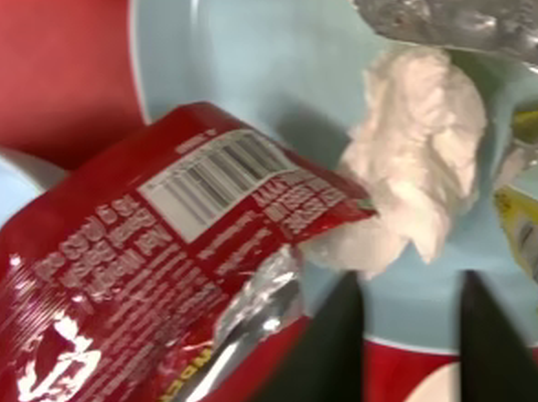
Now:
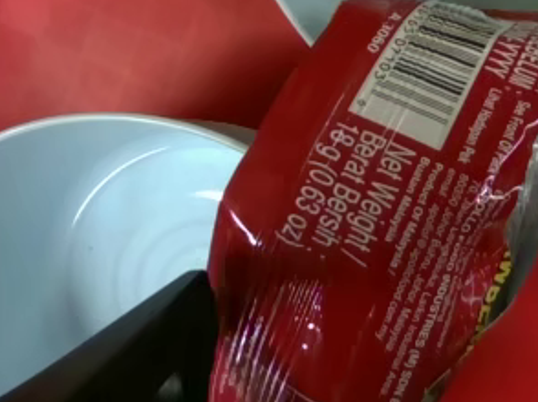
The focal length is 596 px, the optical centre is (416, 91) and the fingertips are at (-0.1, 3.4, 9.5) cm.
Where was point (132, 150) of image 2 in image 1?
out of view
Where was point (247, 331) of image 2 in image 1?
out of view
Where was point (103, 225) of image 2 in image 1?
out of view
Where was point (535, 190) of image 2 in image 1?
[248, 300]
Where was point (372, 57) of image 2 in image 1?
[176, 156]
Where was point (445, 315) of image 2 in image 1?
[137, 375]
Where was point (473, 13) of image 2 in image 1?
[272, 151]
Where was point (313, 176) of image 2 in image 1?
[86, 229]
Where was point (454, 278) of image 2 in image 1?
[158, 347]
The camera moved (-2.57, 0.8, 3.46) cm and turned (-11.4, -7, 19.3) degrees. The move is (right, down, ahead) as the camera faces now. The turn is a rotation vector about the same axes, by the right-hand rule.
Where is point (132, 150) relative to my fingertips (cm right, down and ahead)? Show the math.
Same point in image 1: out of view, so can't triangulate
Estimated depth ≈ 15.1 cm
Right of the camera = (x − centre x) × depth / focal length = (132 − 416) × 15.1 / 596 = -7.2 cm
Down from the camera = (y − centre y) × depth / focal length = (150 − 91) × 15.1 / 596 = 1.5 cm
Offset = (right, down, depth) − fingertips = (-7.2, 1.5, 15.1) − (-0.1, 3.4, 9.5) = (-7.1, -1.9, 5.6) cm
Would the fingertips close on that exact spot? no
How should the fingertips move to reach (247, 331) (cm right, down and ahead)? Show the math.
Same point in image 1: out of view, so can't triangulate
Estimated depth ≈ 9.7 cm
Right of the camera = (x − centre x) × depth / focal length = (247 − 416) × 9.7 / 596 = -2.8 cm
Down from the camera = (y − centre y) × depth / focal length = (331 − 91) × 9.7 / 596 = 3.9 cm
Offset = (right, down, depth) − fingertips = (-2.8, 3.9, 9.7) − (-0.1, 3.4, 9.5) = (-2.7, 0.5, 0.2) cm
Would the fingertips close on that exact spot? maybe
